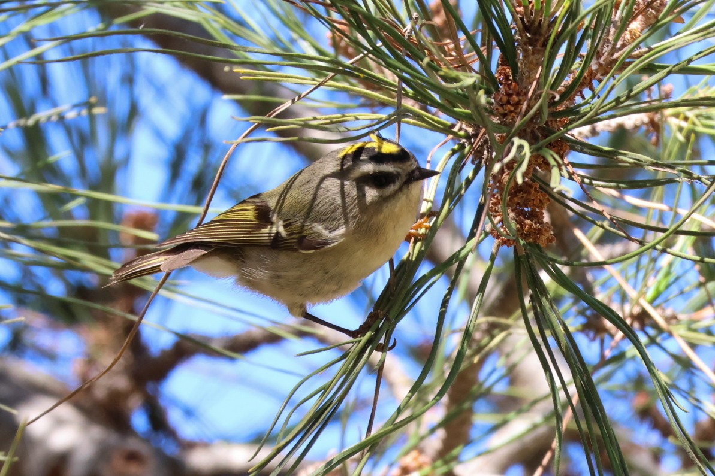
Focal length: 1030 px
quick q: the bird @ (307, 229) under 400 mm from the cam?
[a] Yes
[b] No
[a]
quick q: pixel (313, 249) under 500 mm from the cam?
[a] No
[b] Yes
[b]
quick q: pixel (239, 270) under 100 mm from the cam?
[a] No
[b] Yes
[a]
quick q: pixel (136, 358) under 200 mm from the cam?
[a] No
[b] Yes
[a]
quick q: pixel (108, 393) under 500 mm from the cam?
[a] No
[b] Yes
[b]
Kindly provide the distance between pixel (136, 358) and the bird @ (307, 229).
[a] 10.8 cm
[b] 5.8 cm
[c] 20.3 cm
[a]
